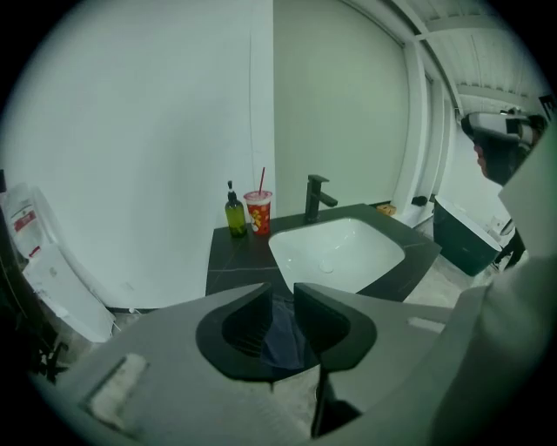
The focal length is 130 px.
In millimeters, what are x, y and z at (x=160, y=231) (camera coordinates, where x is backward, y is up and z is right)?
(-481, -54, -542)

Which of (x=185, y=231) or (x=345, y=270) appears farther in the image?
(x=185, y=231)

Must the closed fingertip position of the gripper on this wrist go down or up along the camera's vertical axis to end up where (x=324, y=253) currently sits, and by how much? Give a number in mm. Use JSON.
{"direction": "down", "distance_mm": 84}

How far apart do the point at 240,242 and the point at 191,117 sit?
1.599 ft

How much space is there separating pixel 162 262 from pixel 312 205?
0.769m

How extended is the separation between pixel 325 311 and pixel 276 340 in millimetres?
195

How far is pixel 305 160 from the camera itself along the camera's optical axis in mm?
770

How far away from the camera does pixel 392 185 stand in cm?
116.5

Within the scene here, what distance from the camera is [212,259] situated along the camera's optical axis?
13.33 inches

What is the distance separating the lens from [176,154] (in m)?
0.388

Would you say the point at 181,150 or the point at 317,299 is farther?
the point at 181,150

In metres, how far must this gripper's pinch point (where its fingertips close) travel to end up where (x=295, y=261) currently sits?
0.357

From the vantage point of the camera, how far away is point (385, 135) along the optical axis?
841 mm

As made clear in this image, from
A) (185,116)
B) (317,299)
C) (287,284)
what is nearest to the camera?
(317,299)

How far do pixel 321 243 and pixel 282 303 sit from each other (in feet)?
1.050

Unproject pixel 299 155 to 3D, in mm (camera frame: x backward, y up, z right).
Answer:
(-743, 388, 126)

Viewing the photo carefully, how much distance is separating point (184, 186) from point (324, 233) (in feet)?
1.943

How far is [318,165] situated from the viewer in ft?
2.658

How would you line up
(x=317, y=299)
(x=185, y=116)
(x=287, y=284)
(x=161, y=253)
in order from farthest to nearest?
1. (x=161, y=253)
2. (x=185, y=116)
3. (x=287, y=284)
4. (x=317, y=299)

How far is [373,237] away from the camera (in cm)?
45.5

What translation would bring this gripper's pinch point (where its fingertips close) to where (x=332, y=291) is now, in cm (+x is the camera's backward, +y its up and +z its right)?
(3.4, 0.6, 2.7)

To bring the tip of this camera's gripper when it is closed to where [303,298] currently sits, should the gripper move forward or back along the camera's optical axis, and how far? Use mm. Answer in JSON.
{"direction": "back", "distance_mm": 29}

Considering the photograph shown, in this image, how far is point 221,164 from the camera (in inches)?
18.32

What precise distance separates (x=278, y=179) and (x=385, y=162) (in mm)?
1066

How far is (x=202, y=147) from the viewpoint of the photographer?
41.3cm

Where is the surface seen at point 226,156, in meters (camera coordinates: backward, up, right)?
(-0.459, 0.244, -0.201)

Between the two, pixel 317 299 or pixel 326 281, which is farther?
pixel 326 281
